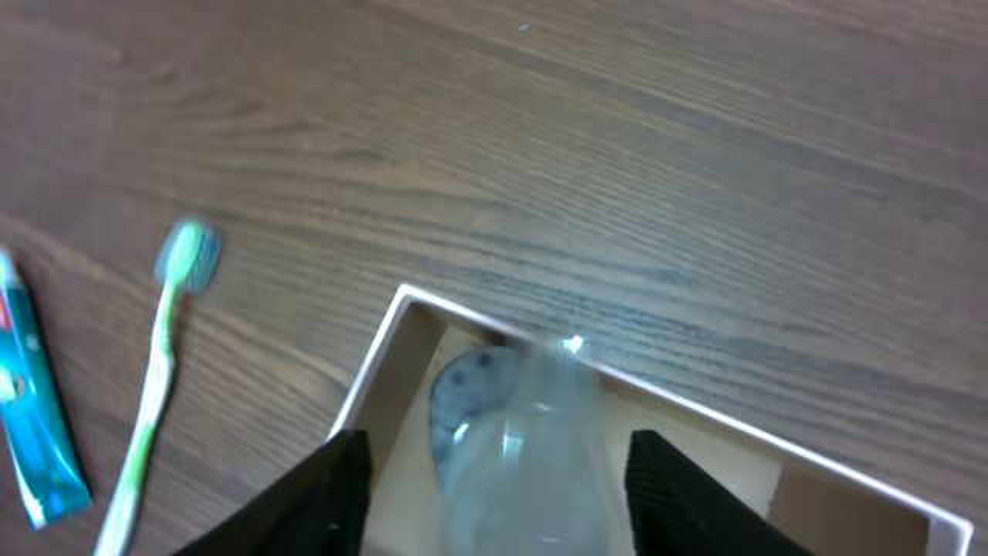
Working up from the photo's lower edge, would the toothpaste tube seen at (50, 478) be met sooner than the green toothbrush seen at (190, 252)?
yes

After mirroring the image top-to-bottom, on which side of the gripper, right or left, would the green toothbrush seen at (190, 252) sit?
left

